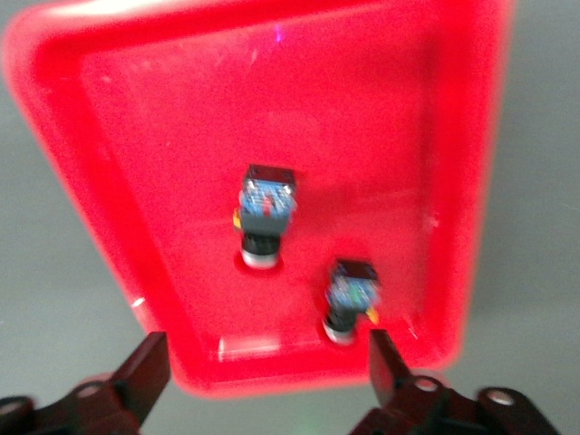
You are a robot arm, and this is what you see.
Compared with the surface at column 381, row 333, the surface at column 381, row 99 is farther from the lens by 7.9 centimetres.
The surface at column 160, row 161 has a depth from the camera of 24.2 centimetres.
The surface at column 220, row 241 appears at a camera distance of 27.8 centimetres.
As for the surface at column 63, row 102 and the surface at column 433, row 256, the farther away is the surface at column 433, row 256.
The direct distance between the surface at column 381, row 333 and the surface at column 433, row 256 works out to 16.2 centimetres.
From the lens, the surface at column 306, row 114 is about 22.7 centimetres away.
